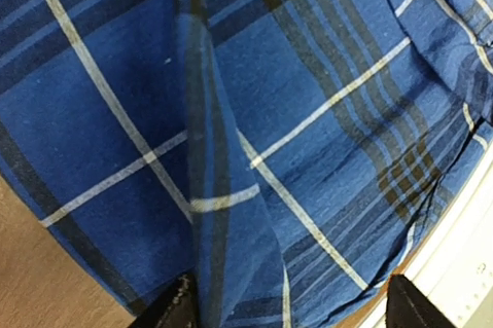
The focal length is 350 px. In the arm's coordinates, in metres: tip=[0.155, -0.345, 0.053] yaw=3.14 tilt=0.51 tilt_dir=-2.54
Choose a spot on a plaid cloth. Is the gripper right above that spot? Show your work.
Plaid cloth: at (238, 70)
Where the gripper would land: (262, 251)
Gap right in the picture ≈ -0.003 m
Gap up in the picture ≈ 0.064 m
Picture right, in the arm's axes = (cos(yaw), sin(yaw)) = (cos(3.14), sin(3.14)) = (-1.000, 0.002)
Picture up, in the arm's axes = (-sin(yaw), cos(yaw)) = (-0.002, -1.000)
Move = gap right × picture right + gap up × picture up = -0.003 × (-1.000, 0.002) + 0.064 × (-0.002, -1.000) = (0.003, -0.064) m
New position = tip + move = (0.155, -0.345) + (0.003, -0.064) = (0.158, -0.409) m
Length of the move = √(0.003² + (-0.064)²) = 0.064 m
Lined up (within 0.02 m)? 0.064 ≥ 0.02, so no
